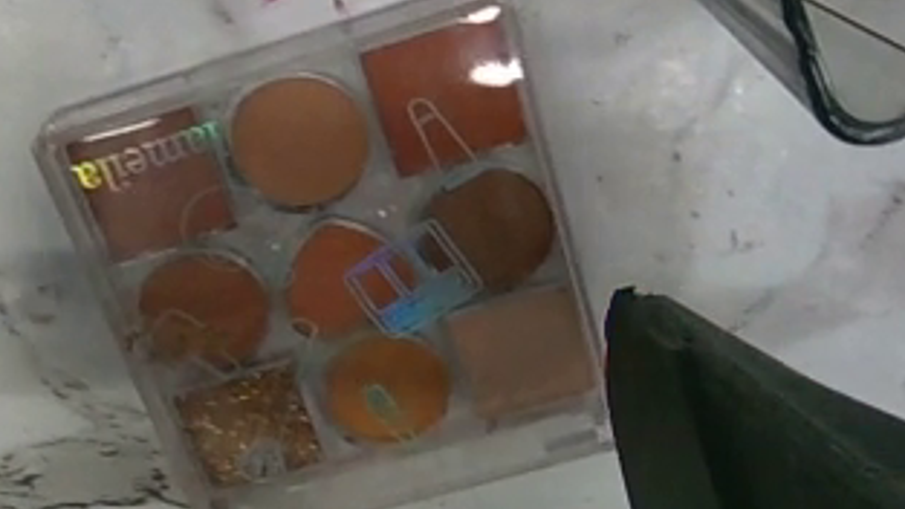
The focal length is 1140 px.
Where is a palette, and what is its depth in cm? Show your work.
Pixel: (316, 221)
Endpoints: (122, 340), (562, 208)
Apparent span = sqrt((562 - 122)^2 + (340 - 208)^2) = 459 px
True span: about 6.7 cm
Distance from the camera = focal length * true span / apparent span = 1140 * 6.7 / 459 = 16.6 cm
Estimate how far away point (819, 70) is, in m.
0.105
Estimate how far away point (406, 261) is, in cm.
16.0
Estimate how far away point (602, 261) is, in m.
0.167
